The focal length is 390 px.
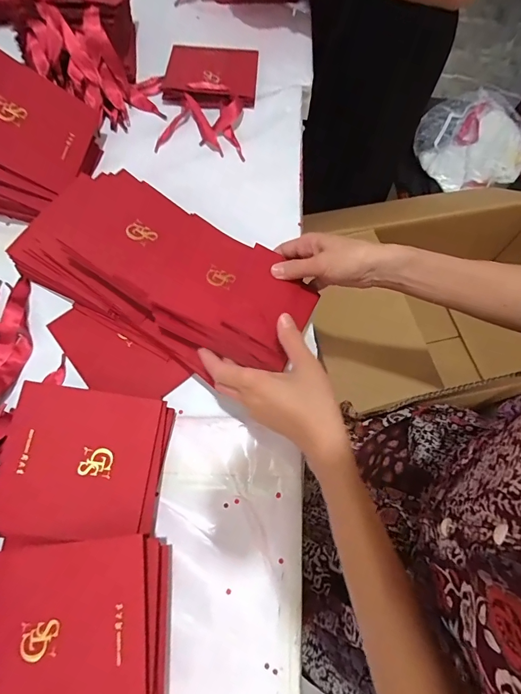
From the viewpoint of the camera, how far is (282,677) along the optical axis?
0.369 meters

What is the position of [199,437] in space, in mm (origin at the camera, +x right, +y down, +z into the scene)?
(-69, 102, 441)

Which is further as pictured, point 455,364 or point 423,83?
point 455,364

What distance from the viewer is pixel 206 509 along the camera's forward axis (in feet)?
1.352

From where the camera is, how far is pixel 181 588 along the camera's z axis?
1.281 feet

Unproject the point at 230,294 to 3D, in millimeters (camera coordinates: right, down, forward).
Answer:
(-31, -56, 415)

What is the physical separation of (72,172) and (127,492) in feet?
1.322

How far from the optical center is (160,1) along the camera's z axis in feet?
2.371

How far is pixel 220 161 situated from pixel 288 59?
0.243 meters

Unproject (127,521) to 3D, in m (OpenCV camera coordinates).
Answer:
(-0.126, 0.166, 0.370)

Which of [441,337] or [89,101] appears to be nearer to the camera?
[89,101]

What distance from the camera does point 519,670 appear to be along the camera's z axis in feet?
0.626

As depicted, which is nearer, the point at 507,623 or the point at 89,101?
the point at 507,623

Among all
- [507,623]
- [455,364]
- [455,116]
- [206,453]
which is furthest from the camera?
[455,116]

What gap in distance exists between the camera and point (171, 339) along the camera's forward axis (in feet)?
1.384

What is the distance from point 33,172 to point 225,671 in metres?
0.592

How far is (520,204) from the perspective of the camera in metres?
0.803

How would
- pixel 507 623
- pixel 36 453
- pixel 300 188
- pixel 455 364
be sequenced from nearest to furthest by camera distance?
1. pixel 507 623
2. pixel 36 453
3. pixel 300 188
4. pixel 455 364

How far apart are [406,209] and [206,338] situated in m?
0.711

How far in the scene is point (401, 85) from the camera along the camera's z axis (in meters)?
0.668

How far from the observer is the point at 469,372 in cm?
87.5

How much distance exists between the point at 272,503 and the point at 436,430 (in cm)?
21.4

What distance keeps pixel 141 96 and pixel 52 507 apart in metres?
0.571
